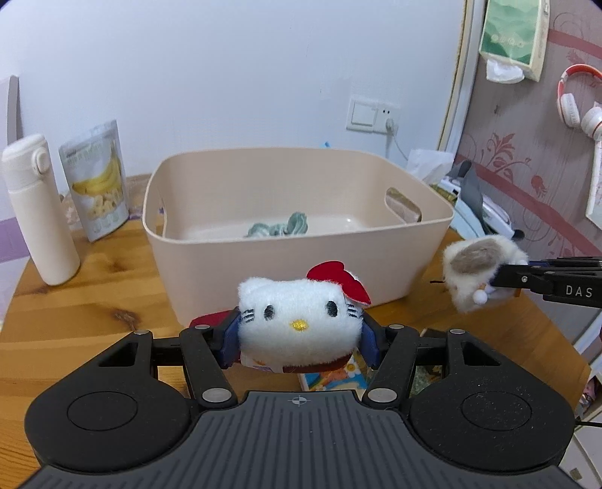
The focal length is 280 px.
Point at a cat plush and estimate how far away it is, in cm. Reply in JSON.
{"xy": [306, 321], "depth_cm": 11.9}
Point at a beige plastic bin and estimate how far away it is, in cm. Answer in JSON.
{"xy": [212, 196], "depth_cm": 35.2}
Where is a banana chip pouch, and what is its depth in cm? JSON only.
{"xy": [90, 158], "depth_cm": 29.4}
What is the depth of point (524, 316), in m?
0.304
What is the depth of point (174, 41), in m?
0.398
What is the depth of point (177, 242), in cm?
16.4
